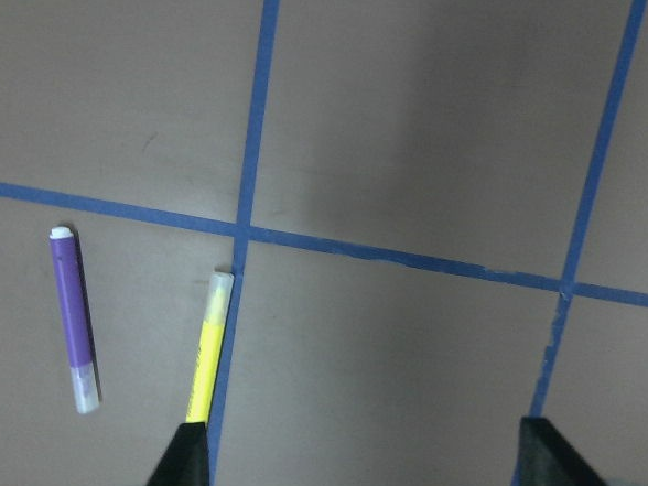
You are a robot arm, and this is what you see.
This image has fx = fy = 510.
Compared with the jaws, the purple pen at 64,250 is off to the left.
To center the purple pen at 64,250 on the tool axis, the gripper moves 0.189 meters left and 0.034 meters up.
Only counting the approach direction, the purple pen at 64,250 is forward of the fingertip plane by 0.193 meters.
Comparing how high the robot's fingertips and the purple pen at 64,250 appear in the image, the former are lower.
